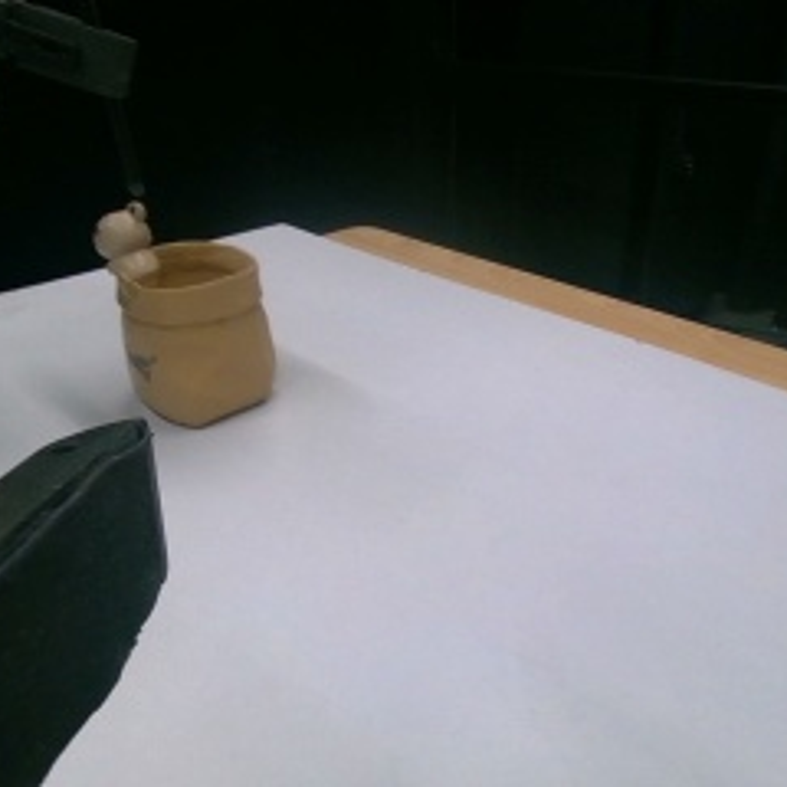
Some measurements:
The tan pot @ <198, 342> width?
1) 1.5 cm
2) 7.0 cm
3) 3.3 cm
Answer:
2
